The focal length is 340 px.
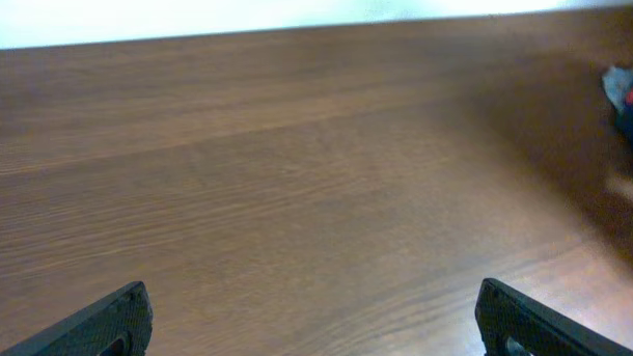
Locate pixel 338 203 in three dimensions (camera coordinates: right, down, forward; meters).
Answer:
(0.026, 0.031, 0.399)

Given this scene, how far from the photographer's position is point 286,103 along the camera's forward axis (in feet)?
1.41

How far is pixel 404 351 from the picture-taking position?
36.0cm

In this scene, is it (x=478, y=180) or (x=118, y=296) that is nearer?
(x=118, y=296)

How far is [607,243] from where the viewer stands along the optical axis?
1.597ft

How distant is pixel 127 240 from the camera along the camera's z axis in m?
0.33

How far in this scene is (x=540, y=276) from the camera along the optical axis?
0.44 m

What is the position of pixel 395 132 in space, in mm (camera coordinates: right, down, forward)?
(107, -62, 457)

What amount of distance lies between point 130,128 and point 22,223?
133 millimetres

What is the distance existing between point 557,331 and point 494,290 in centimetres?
2.2

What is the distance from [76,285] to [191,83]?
245mm

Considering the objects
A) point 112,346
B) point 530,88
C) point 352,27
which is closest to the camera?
point 112,346

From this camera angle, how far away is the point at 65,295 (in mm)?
302

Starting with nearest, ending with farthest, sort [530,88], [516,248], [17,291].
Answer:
[17,291], [516,248], [530,88]

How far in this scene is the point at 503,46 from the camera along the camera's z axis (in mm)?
579

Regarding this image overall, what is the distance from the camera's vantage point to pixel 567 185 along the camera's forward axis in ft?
1.66

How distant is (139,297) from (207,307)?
10.33 inches

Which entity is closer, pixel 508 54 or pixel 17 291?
pixel 17 291

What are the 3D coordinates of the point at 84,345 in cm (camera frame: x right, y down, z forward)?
(-4.8, 3.5, 6.9)

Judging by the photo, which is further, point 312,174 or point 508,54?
point 508,54

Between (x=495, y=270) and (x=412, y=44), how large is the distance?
0.35 metres

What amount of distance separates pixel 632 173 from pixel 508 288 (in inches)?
26.25

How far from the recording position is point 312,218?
1.265 ft
